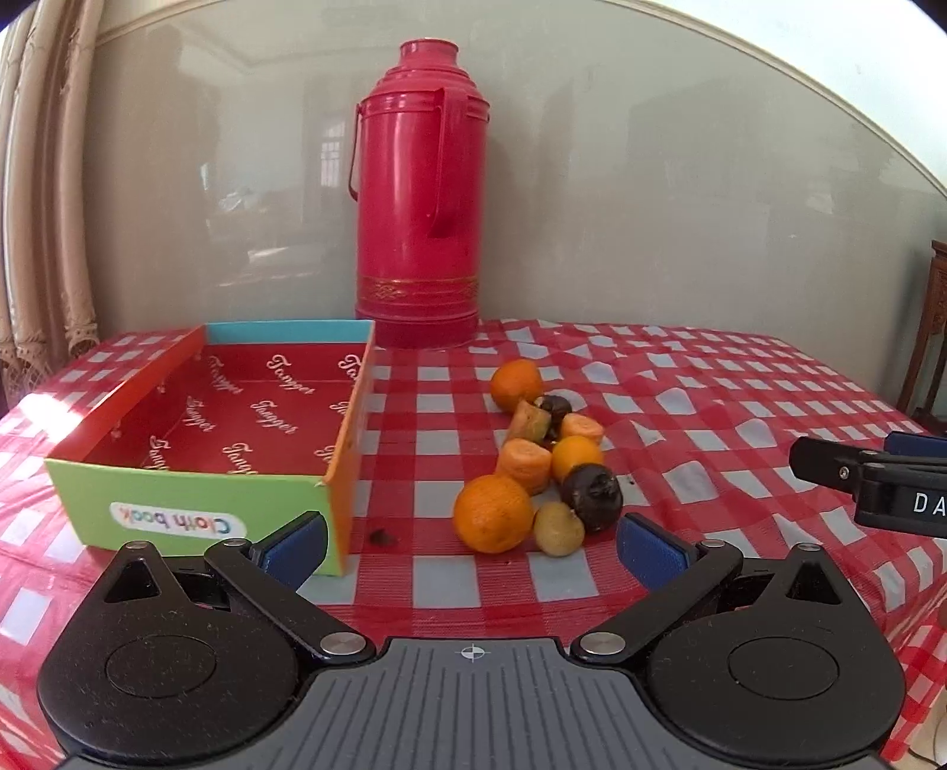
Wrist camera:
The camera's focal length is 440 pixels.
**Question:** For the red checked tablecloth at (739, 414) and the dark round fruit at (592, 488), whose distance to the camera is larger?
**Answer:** the red checked tablecloth

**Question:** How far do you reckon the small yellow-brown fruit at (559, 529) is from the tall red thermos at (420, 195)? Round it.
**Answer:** 36 centimetres

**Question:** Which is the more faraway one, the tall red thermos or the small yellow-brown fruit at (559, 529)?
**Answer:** the tall red thermos

